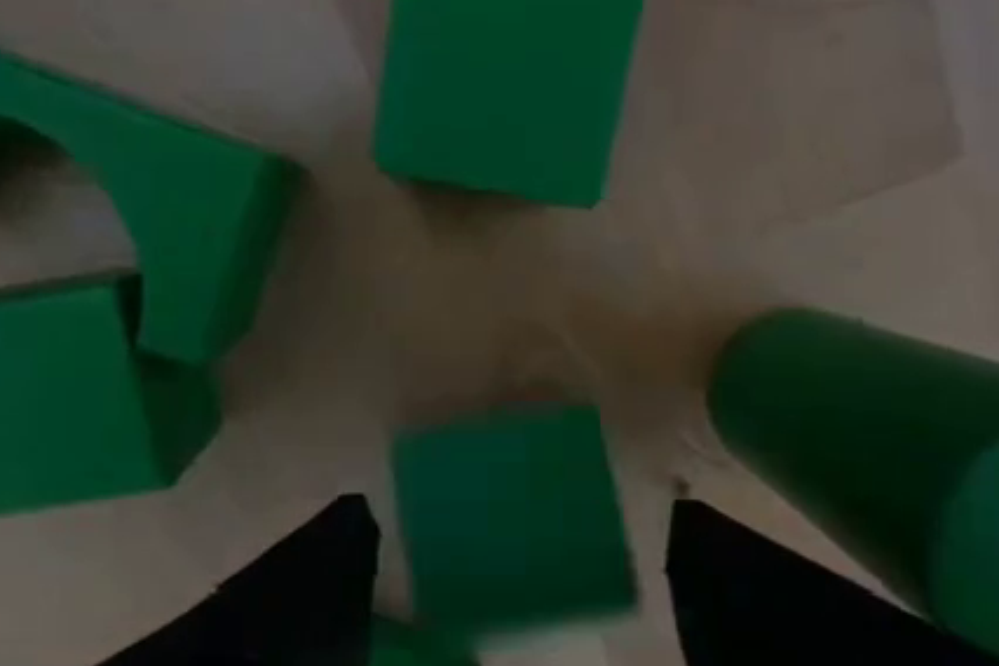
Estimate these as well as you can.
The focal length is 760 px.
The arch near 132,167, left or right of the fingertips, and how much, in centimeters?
5.1 centimeters to the left
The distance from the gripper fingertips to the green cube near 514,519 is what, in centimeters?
around 0.4 centimeters
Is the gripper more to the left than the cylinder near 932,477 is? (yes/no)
yes
